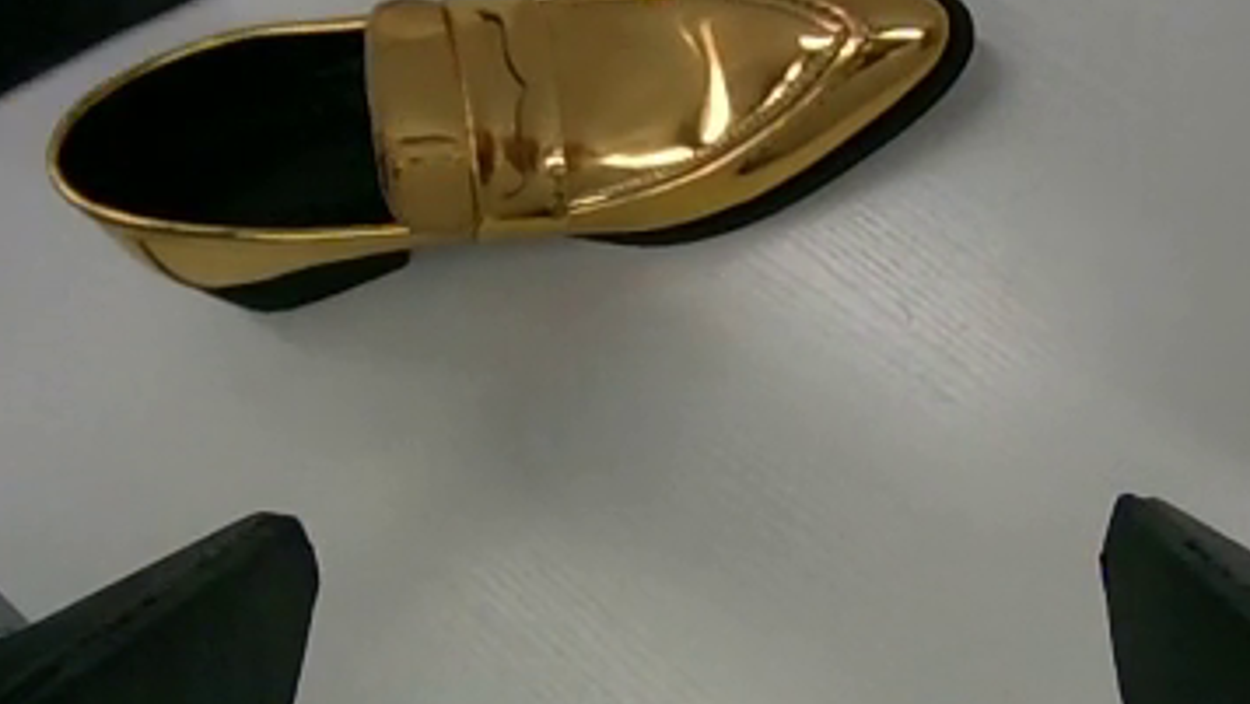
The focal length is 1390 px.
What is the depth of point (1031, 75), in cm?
44.6
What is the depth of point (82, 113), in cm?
41.9
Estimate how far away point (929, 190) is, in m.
0.451
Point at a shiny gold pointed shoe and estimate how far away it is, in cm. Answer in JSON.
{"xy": [656, 99], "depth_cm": 41.9}
